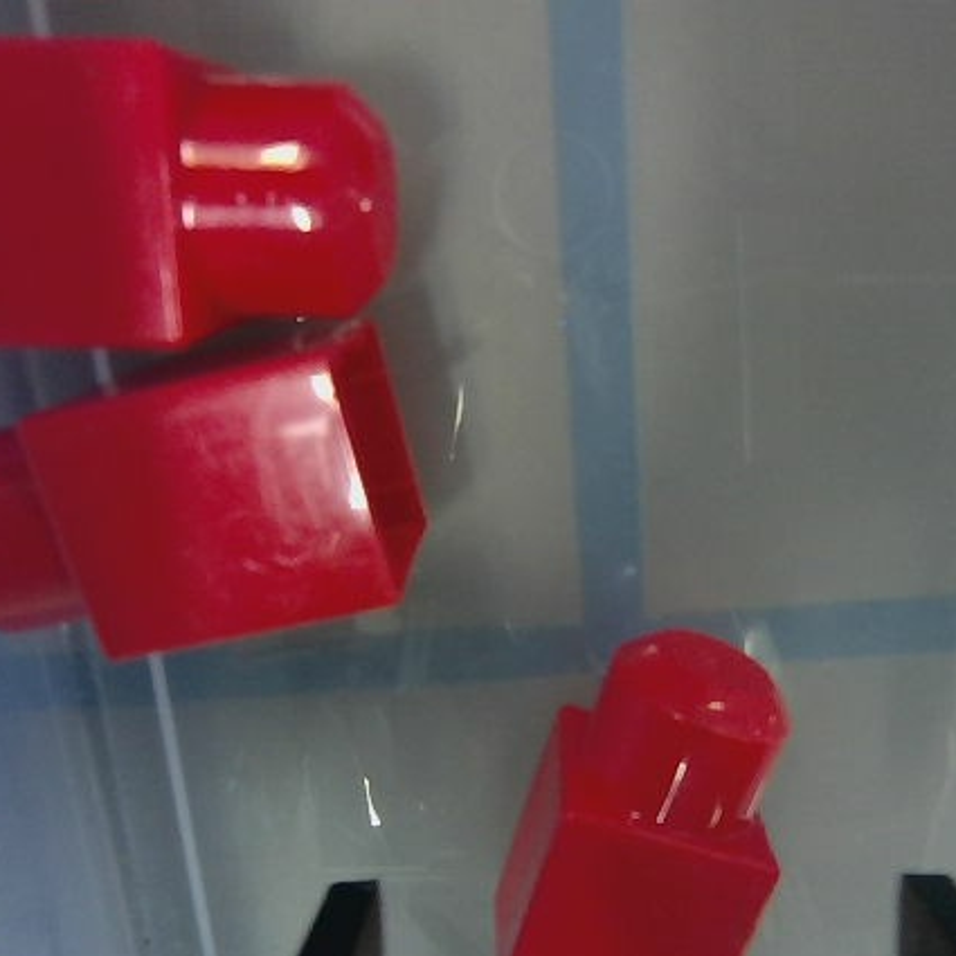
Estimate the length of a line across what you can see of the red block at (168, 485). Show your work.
Real size ≈ 3.2 cm
Endpoints: (145, 379), (204, 642)
Size in the image = √((204 - 145)² + (642 - 379)²) = 270 px
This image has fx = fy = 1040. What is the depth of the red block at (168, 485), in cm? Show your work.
Distance = focal length · real size / size in the image = 1040 · 3.2 / 270 = 12.3 cm
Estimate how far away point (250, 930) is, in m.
0.184
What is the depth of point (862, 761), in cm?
17.9
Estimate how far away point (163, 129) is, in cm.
10.8
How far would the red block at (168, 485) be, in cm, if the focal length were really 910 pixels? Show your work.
Distance = focal length · real size / size in the image = 910 · 3.2 / 270 = 10.8 cm
